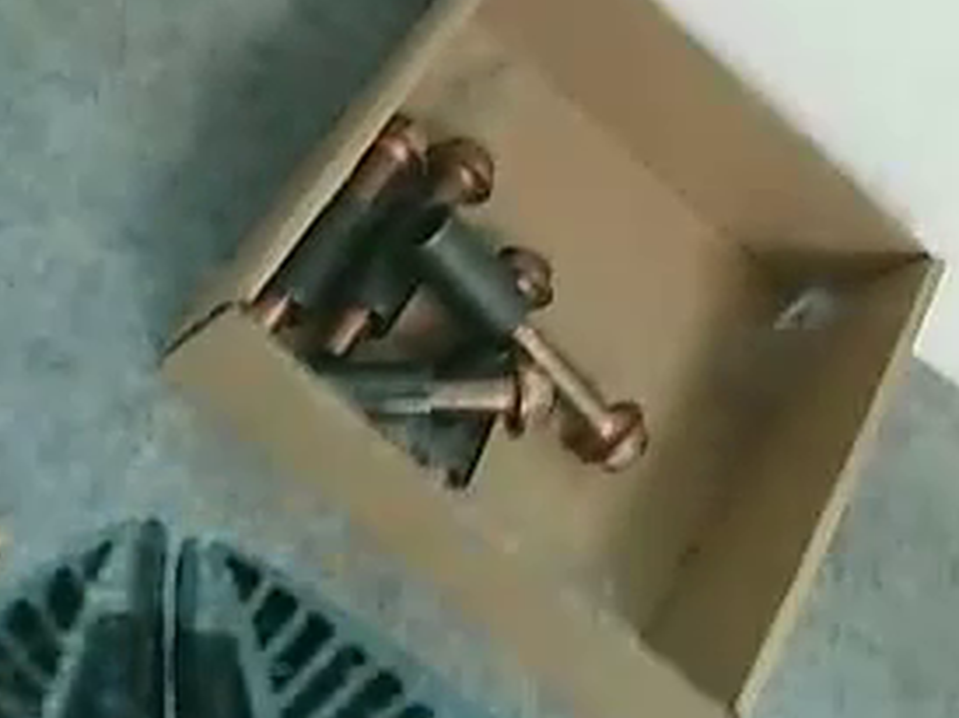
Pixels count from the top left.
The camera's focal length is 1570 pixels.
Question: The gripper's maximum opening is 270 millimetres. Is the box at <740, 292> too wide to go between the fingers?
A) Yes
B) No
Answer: B)

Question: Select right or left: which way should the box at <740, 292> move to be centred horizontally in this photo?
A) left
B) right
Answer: A)

